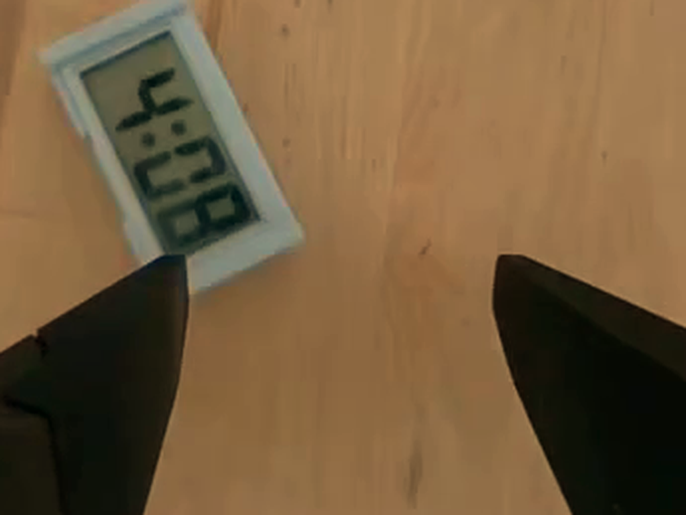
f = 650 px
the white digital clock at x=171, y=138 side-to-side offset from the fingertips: Left: 3.3cm
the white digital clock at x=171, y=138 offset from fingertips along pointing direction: 3.7cm
